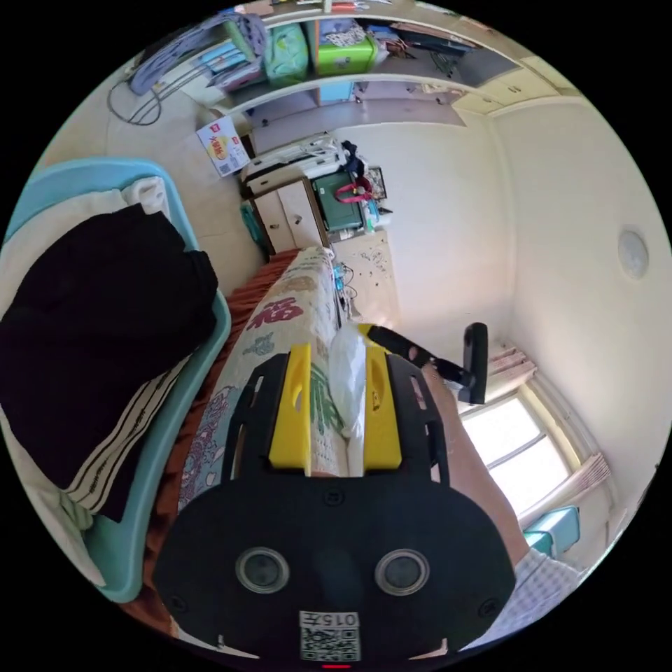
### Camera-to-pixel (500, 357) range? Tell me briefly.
243 cm or so.

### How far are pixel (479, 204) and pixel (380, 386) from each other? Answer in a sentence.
They're about 291 cm apart.

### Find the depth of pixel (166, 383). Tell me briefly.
Maybe 24 cm.

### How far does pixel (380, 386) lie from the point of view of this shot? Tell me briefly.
About 9 cm.

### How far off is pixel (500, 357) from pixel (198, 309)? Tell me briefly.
About 353 cm apart.

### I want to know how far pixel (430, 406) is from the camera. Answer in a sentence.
I'd estimate 8 cm.

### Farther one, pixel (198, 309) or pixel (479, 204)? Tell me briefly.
Pixel (479, 204), I'd say.

